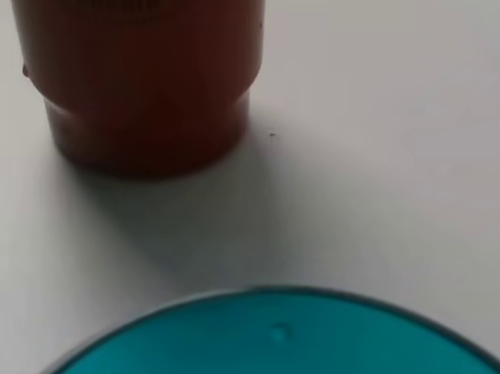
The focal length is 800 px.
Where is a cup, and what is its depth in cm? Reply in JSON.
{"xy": [140, 36], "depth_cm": 22.0}
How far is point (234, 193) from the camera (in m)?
0.26
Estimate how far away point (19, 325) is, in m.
0.22
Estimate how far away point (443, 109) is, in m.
0.29
